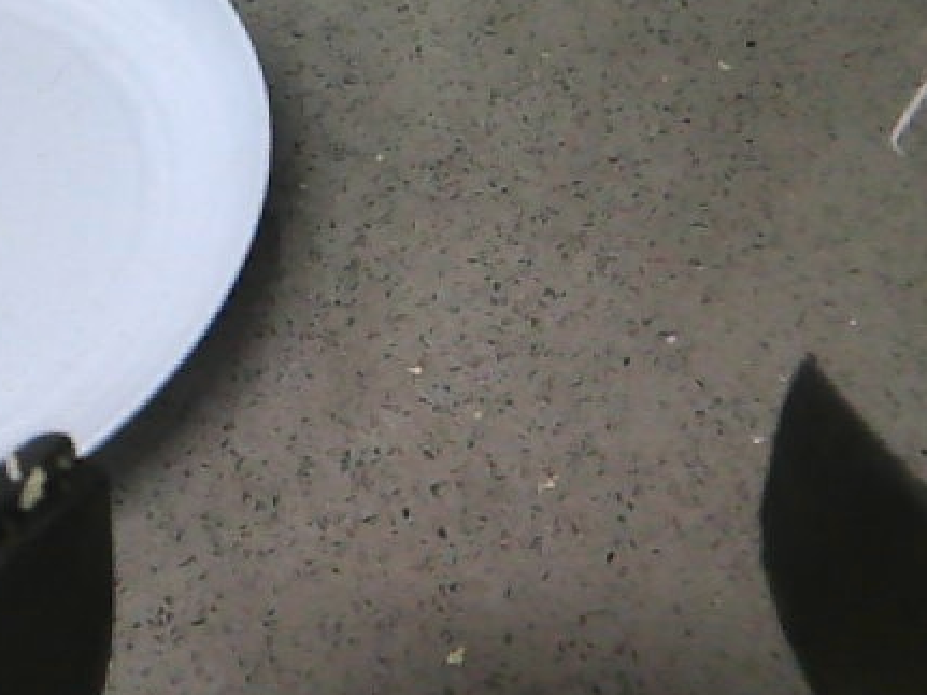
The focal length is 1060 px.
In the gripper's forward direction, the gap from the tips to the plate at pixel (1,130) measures 21 cm.
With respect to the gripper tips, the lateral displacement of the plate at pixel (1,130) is 13 cm to the left.
